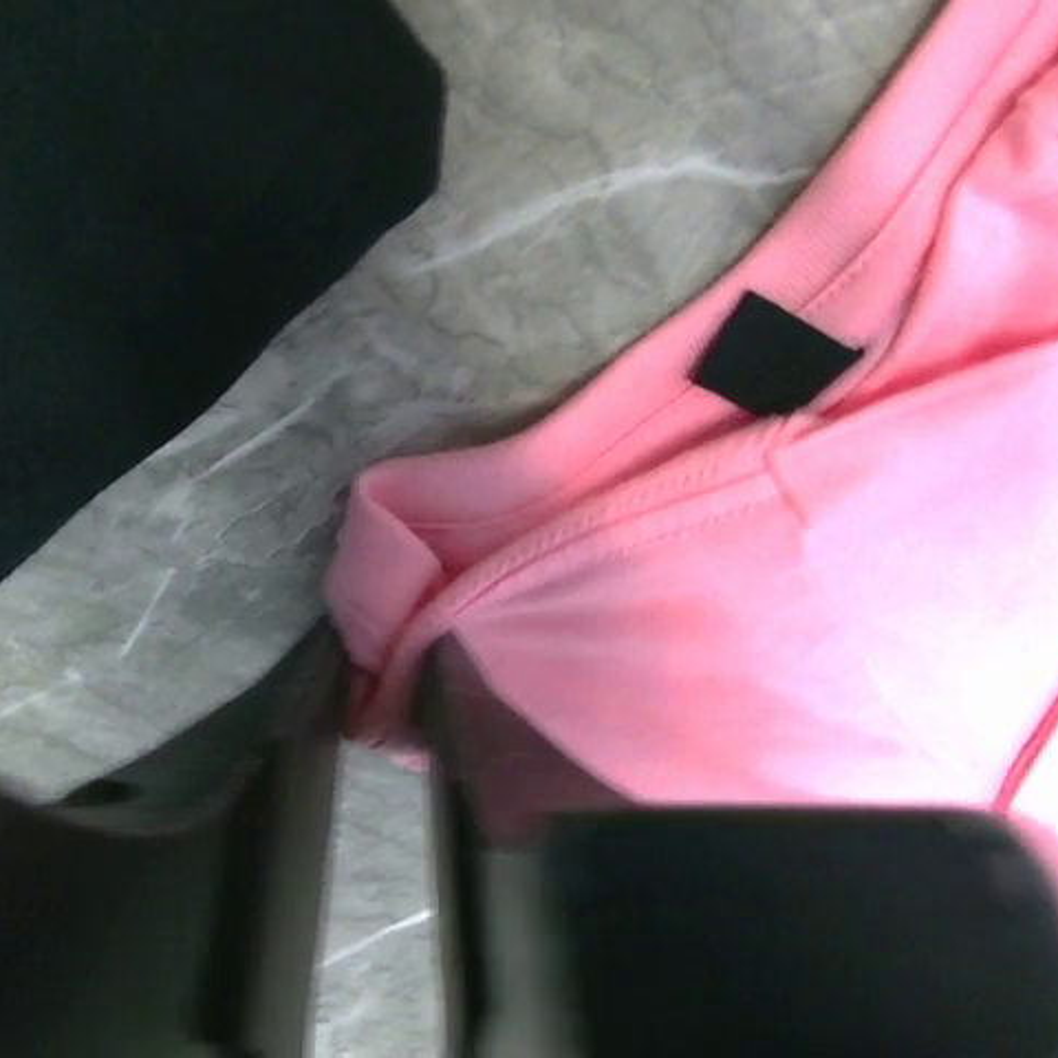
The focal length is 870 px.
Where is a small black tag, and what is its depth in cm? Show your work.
Position in the image: (765, 362)
Endpoints: (749, 411), (800, 321)
Span in the image = √((800 − 749)² + (411 − 321)²) = 103 px
Actual span ≈ 1.5 cm
Depth = focal length × actual span / span in the image = 870 × 1.5 / 103 = 12.7 cm
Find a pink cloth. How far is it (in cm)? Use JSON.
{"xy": [858, 596], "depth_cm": 15.8}
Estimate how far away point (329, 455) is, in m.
0.134
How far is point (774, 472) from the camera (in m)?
0.141
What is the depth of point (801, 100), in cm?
11.8
